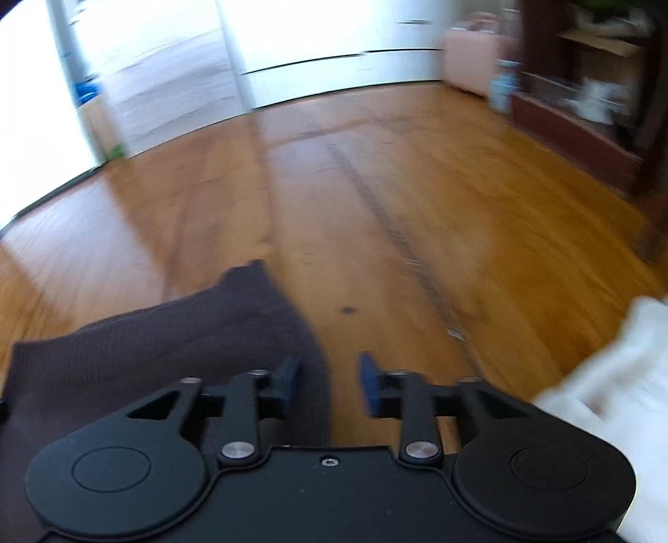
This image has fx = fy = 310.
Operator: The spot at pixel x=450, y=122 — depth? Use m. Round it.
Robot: About 0.57 m
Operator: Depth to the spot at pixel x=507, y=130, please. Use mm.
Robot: About 514 mm
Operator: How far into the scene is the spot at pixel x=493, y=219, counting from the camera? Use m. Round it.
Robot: About 0.32 m
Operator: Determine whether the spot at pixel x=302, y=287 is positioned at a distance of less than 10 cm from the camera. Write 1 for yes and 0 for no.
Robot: 0
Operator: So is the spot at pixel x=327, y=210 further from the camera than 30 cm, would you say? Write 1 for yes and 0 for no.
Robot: 1
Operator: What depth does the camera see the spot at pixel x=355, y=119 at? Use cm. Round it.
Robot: About 65 cm
